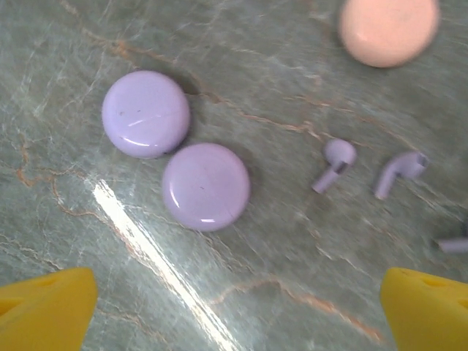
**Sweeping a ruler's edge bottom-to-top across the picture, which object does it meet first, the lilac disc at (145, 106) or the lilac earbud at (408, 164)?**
the lilac earbud

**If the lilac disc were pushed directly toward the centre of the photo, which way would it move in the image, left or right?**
right

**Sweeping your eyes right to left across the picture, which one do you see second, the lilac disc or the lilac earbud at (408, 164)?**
the lilac disc

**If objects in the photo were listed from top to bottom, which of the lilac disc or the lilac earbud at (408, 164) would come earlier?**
the lilac disc

